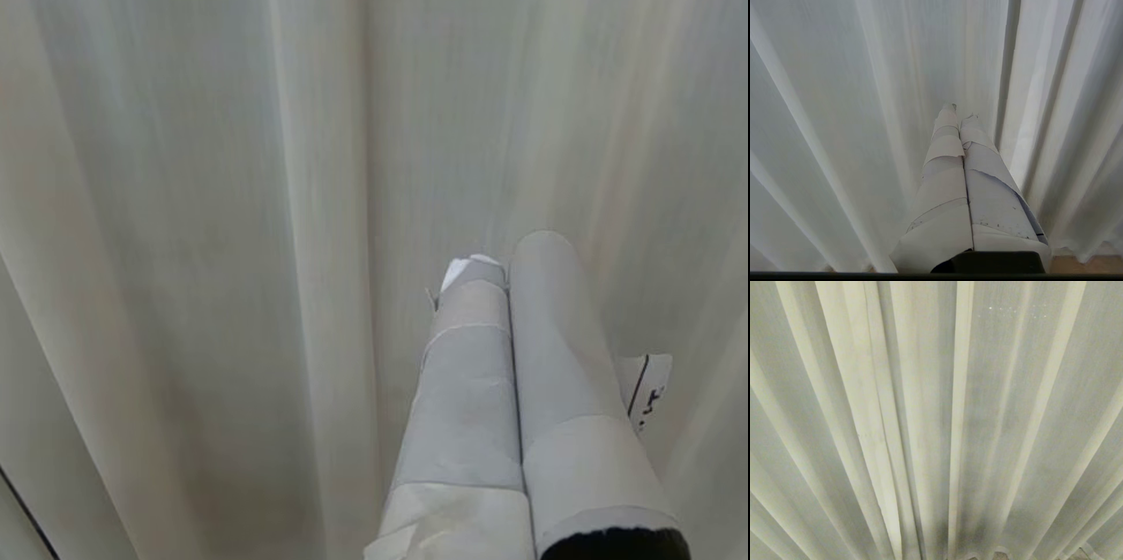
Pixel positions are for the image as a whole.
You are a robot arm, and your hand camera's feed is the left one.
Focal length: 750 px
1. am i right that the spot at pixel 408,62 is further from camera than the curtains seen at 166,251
no
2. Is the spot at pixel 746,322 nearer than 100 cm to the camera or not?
yes
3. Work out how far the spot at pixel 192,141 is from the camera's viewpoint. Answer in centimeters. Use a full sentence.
The spot at pixel 192,141 has a depth from the camera of 53.1 cm.
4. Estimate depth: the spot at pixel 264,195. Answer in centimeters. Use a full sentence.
The spot at pixel 264,195 lies at roughly 56.0 cm from the camera.
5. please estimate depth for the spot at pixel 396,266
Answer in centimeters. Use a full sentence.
The distance from the camera to the spot at pixel 396,266 is 59.5 cm.
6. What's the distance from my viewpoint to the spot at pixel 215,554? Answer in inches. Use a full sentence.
In camera coordinates, the spot at pixel 215,554 has a depth of 34.3 in.
